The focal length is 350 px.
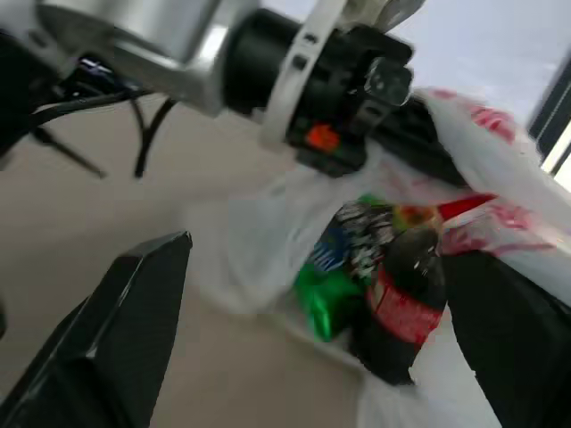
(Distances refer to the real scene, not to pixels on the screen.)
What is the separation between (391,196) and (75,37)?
0.162 m

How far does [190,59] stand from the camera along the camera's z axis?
14.5 centimetres

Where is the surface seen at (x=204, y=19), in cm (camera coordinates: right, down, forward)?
(-3.2, -8.0, 14.4)

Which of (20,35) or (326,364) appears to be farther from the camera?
(326,364)

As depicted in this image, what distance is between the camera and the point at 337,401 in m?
0.239

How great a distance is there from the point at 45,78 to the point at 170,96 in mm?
61

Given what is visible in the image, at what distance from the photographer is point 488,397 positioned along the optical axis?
0.076 m

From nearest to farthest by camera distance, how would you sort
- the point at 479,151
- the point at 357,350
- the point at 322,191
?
the point at 479,151, the point at 322,191, the point at 357,350

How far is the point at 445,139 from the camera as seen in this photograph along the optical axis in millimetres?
144

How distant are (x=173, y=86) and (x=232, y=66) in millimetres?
28

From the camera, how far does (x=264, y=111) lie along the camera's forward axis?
0.159 meters

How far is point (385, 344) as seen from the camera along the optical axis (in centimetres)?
24.3

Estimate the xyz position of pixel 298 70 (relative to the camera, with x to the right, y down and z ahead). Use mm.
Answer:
(6, -57, 141)

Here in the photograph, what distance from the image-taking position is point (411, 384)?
0.255 m

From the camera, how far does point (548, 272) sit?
2.77 inches

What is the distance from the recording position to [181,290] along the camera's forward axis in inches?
3.69

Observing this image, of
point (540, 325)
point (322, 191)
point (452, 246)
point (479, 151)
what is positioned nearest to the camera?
point (540, 325)

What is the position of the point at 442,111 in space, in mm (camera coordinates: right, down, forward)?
(65, -42, 144)

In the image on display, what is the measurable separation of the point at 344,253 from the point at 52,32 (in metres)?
0.228

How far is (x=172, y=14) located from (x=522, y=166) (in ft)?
0.476

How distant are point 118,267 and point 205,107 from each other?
0.109 meters

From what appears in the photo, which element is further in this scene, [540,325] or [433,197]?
[433,197]

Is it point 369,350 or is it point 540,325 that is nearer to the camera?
point 540,325
